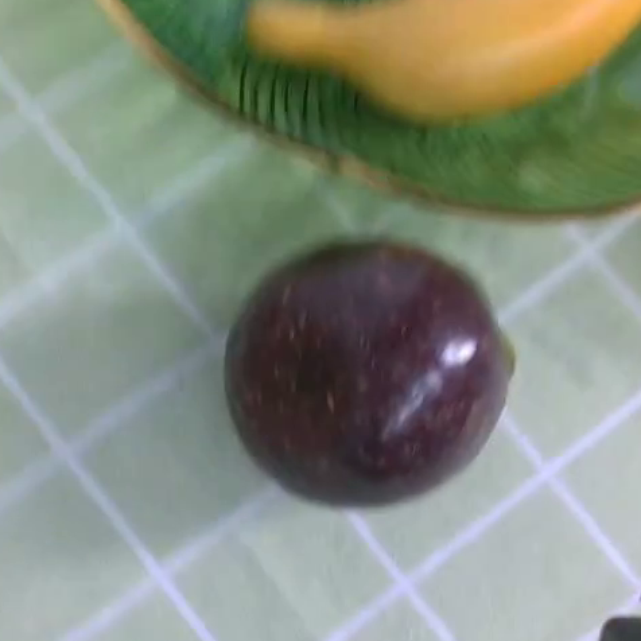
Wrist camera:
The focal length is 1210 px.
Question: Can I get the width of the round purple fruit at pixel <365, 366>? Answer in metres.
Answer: Approximately 0.061 metres.

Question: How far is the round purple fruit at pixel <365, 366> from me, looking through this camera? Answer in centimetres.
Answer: Approximately 25.5 centimetres.

